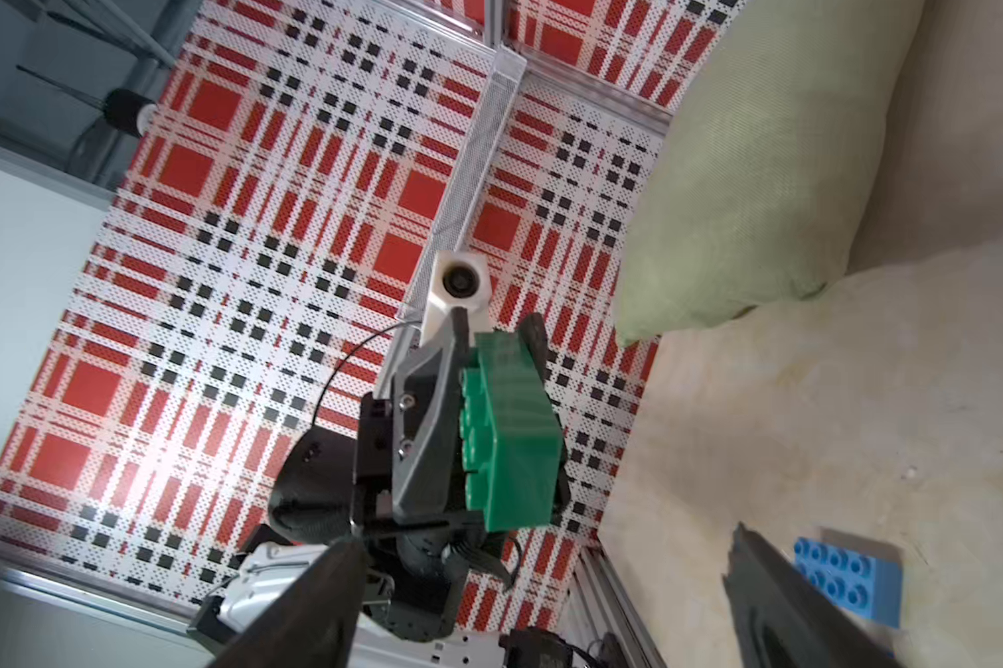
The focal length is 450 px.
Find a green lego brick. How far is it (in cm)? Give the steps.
Position in the image: (511, 430)
Opposite edges: (505, 333), (517, 528)
Size in pixels = sqrt((517 - 505)^2 + (528 - 333)^2) = 195 px
True size: about 6.4 cm
Distance = focal length * true size / size in pixels = 450 * 6.4 / 195 = 14.8 cm
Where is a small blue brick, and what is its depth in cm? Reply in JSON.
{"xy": [861, 582], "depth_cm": 26.9}
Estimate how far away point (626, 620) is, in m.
0.562
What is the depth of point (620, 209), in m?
0.853
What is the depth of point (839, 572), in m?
0.285
